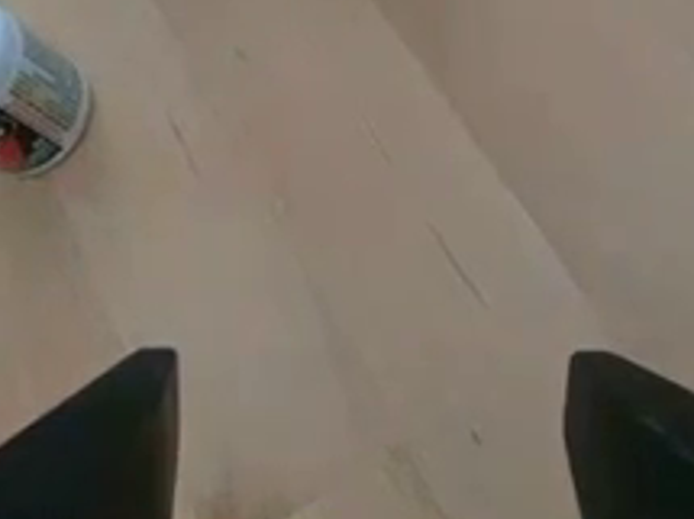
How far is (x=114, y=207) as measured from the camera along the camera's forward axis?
10.14 inches

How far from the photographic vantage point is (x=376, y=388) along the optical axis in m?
0.220

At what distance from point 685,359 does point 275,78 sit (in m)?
0.114

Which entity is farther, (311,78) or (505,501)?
(311,78)

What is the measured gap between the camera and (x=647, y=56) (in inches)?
8.71

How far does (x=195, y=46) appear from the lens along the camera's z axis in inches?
10.38

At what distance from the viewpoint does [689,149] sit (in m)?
0.213

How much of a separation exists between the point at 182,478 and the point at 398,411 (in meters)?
0.051

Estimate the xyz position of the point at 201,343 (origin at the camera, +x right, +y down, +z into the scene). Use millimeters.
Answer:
(-33, 19, 238)

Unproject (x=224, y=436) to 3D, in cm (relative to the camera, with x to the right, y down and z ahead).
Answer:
(-2.7, 3.8, 22.9)

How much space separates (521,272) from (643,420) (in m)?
0.127

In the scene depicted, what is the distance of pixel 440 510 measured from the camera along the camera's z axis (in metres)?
0.208

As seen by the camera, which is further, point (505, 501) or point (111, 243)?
point (111, 243)

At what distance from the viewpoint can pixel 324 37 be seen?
25.1 centimetres

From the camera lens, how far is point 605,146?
219 mm

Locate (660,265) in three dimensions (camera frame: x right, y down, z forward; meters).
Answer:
(0.060, 0.001, 0.208)

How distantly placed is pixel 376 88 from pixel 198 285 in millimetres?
61

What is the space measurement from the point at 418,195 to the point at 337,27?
0.162 ft

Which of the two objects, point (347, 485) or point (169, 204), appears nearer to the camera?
point (347, 485)

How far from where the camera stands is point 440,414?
0.214m
